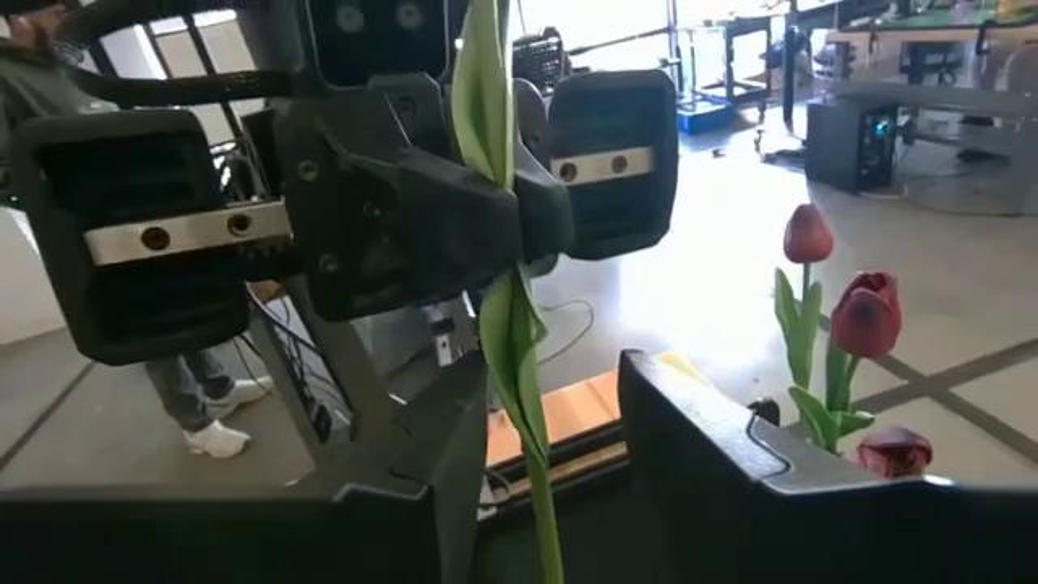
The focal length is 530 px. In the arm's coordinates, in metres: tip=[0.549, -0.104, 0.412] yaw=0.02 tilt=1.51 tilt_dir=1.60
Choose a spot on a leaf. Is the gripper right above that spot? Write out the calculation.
Leaf: pixel (819, 422)
Spot straight below the gripper: (567, 376)
Offset right in the image ≈ 0.141 m
Offset up in the image ≈ 0.165 m (as if seen from straight overhead; perspective puts the point's pixel below the landing spot)
Image right, in the arm's axes = (cos(yaw), sin(yaw)) = (cos(0.02), sin(0.02)) = (1.000, 0.020)
Image up, in the arm's axes = (-sin(yaw), cos(yaw)) = (-0.020, 1.000)
Move = offset right · image right + offset up · image up = 0.141 · (1.000, 0.020) + 0.165 · (-0.020, 1.000) = (0.138, 0.168) m
Goal = tip + move = (0.549, -0.104) + (0.138, 0.168) = (0.687, 0.064) m
Length of the move = √(0.138² + 0.168²) = 0.217 m
Lined up (within 0.02 m)? 0.217 ≥ 0.02, so no
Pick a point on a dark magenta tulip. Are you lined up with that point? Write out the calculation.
Dark magenta tulip: pixel (866, 313)
Spot straight below the gripper: (567, 376)
Offset right in the image ≈ 0.147 m
Offset up in the image ≈ 0.136 m
Image right, in the arm's axes = (cos(yaw), sin(yaw)) = (cos(0.02), sin(0.02)) = (1.000, 0.020)
Image up, in the arm's axes = (-sin(yaw), cos(yaw)) = (-0.020, 1.000)
Move = offset right · image right + offset up · image up = 0.147 · (1.000, 0.020) + 0.136 · (-0.020, 1.000) = (0.144, 0.139) m
Goal = tip + move = (0.549, -0.104) + (0.144, 0.139) = (0.693, 0.035) m
Length of the move = √(0.144² + 0.139²) = 0.200 m
Lined up (within 0.02 m)? 0.200 ≥ 0.02, so no
